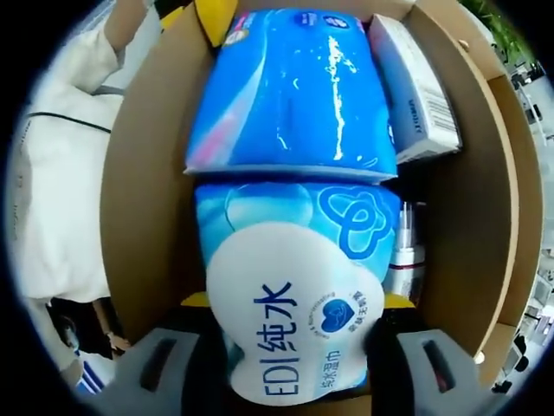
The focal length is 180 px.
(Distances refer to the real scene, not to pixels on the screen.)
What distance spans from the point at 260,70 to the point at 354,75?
4.6 centimetres

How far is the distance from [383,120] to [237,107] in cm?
6.6

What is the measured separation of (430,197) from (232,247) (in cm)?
11.4

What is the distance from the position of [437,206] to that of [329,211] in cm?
7.5

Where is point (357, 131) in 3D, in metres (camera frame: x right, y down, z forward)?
(0.027, -0.033, 0.067)

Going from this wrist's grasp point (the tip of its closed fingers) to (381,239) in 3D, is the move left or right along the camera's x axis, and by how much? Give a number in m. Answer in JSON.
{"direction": "right", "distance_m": 0.027}

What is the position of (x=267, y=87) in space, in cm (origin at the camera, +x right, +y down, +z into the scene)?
(-1.0, -5.3, 6.5)

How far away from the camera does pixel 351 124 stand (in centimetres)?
6.7

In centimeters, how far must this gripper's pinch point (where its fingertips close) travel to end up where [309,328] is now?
6.7

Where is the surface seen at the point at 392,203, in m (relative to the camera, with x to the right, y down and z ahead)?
(0.045, -0.004, 0.072)

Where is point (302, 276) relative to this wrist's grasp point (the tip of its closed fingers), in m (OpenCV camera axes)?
(-0.007, -0.032, -0.066)

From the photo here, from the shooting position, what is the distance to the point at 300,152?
0.07 m

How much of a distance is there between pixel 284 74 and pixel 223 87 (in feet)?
0.09

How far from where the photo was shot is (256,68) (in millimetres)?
66

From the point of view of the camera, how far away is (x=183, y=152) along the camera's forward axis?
0.274 ft

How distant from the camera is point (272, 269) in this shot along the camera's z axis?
62 millimetres

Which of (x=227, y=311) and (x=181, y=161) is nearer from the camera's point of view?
(x=227, y=311)

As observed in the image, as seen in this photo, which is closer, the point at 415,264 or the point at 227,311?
the point at 227,311

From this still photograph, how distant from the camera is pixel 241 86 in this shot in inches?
2.59

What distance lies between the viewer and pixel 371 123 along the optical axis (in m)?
0.07

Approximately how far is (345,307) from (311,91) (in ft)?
0.30

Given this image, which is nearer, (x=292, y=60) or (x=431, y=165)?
(x=292, y=60)

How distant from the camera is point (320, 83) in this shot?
0.217 feet

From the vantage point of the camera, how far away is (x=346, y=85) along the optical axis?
0.220ft
